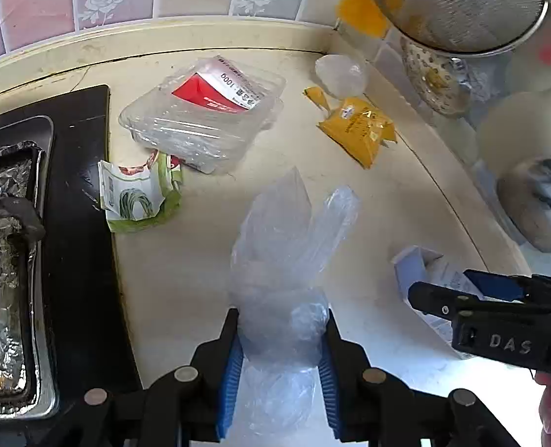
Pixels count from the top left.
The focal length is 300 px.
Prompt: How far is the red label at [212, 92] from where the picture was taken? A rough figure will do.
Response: 9 inches

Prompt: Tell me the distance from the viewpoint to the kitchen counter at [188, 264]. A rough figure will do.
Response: 8 inches

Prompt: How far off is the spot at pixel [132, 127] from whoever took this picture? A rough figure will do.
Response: 8 inches

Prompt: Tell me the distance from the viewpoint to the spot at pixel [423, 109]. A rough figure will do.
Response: 12 inches

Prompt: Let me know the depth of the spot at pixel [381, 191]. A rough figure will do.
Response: 11 inches

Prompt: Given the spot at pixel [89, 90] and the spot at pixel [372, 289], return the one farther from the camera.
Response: the spot at pixel [89, 90]

